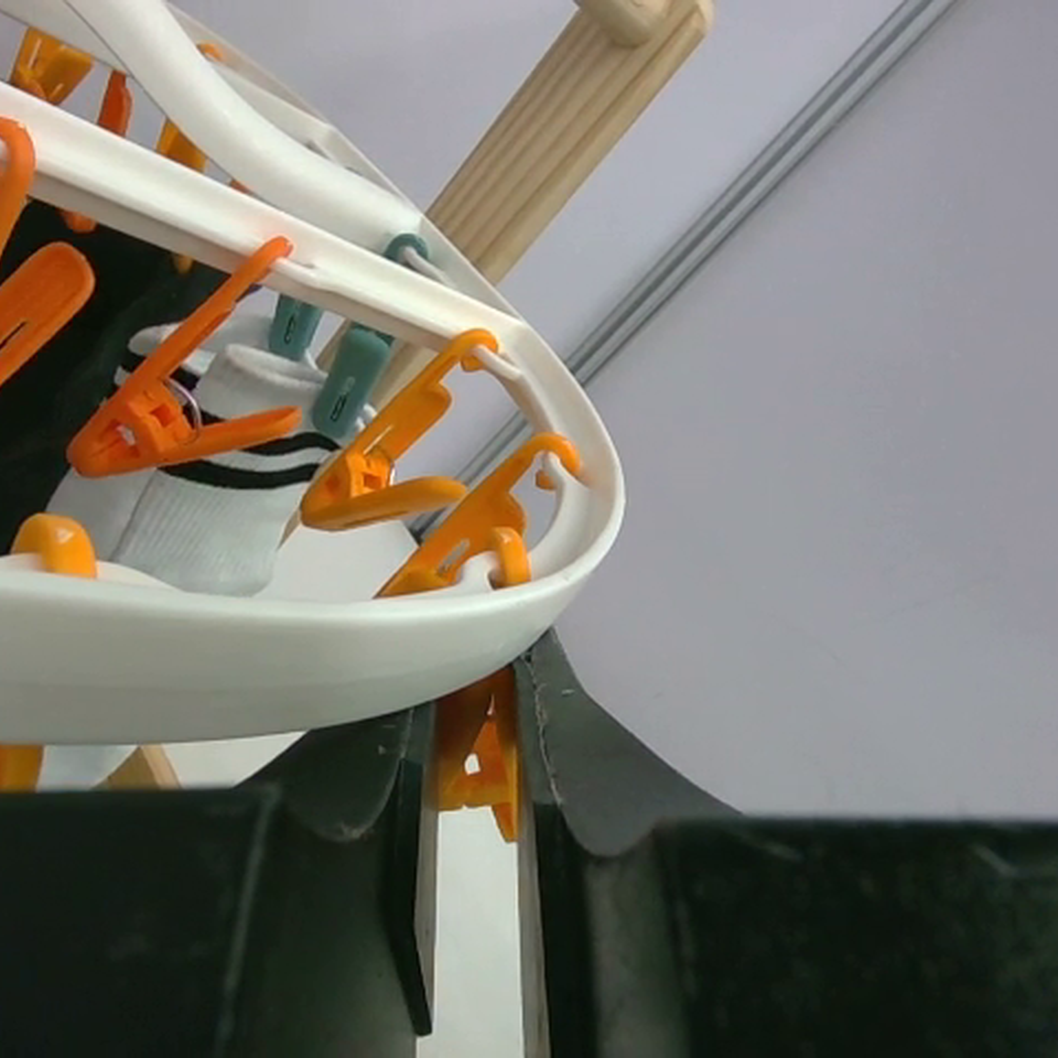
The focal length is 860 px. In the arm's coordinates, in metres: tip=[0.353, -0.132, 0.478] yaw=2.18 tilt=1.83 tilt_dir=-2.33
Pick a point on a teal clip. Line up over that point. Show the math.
Teal clip: pixel (364, 351)
Going straight down, the gripper lands at: (477, 641)
Offset right in the picture ≈ -0.036 m
Offset up in the picture ≈ 0.081 m
Picture right, in the arm's axes = (cos(yaw), sin(yaw)) = (cos(2.18), sin(2.18)) = (-0.572, 0.820)
Picture up, in the arm's axes = (-sin(yaw), cos(yaw)) = (-0.820, -0.572)
Move = offset right × picture right + offset up × picture up = -0.036 × (-0.572, 0.820) + 0.081 × (-0.820, -0.572) = (-0.046, -0.076) m
New position = tip + move = (0.353, -0.132) + (-0.046, -0.076) = (0.307, -0.208) m
Distance to move = √((-0.046)² + (-0.076)²) = 0.089 m
Lined up already (within 0.02 m)? 0.089 ≥ 0.02, so no
